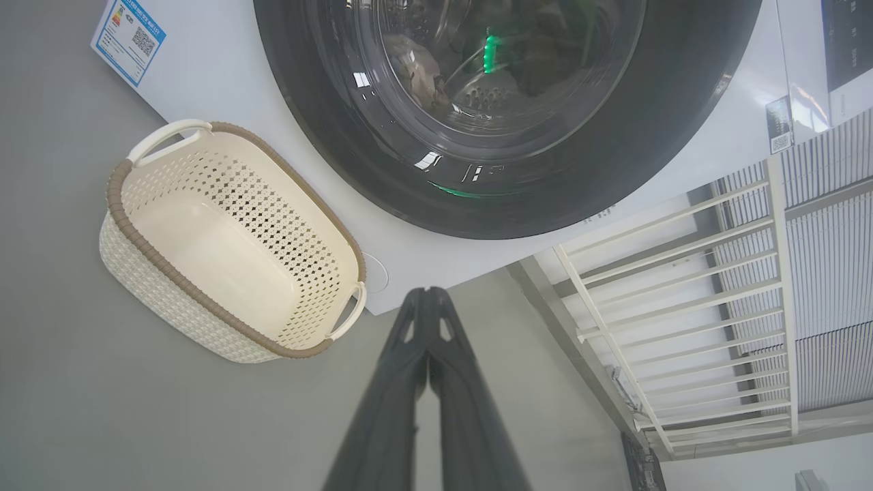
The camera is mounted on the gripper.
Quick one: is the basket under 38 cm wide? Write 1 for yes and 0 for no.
1
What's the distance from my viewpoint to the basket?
48.6 cm
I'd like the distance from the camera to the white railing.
153.9 cm
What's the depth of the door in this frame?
39.0 cm
